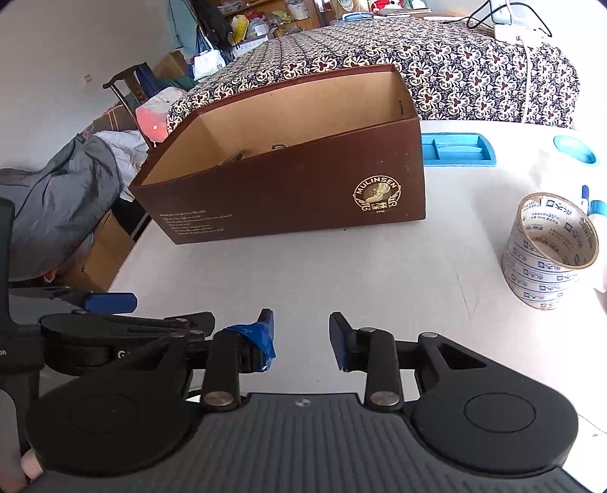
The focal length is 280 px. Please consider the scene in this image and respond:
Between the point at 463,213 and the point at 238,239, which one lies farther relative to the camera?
the point at 238,239

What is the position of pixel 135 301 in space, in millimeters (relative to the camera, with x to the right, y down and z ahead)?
(-153, 50, 221)

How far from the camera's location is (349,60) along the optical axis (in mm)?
366

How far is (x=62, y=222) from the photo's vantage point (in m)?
0.968

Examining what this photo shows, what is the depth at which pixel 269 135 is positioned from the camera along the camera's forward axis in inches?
16.90

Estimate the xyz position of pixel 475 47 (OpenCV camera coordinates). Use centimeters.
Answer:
(27.0, -31.4, 29.9)

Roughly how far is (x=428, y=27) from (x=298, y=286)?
27.32 inches

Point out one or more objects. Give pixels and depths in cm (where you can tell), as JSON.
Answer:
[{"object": "blue round lid", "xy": [574, 148]}, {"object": "blue tray", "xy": [457, 148], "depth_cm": 34.4}, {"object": "patterned bed", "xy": [436, 64], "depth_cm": 33.2}, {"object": "marker", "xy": [586, 197]}]

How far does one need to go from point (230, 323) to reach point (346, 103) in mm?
328

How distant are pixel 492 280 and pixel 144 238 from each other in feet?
1.514

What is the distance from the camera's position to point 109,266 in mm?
1072

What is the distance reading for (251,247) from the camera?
315 mm

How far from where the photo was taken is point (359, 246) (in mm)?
273

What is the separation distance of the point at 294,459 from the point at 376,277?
0.217 meters

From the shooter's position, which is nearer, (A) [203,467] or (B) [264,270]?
(A) [203,467]

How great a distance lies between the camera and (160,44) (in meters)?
2.350

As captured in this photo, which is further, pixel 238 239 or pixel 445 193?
pixel 238 239

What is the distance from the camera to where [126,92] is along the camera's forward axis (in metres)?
1.398
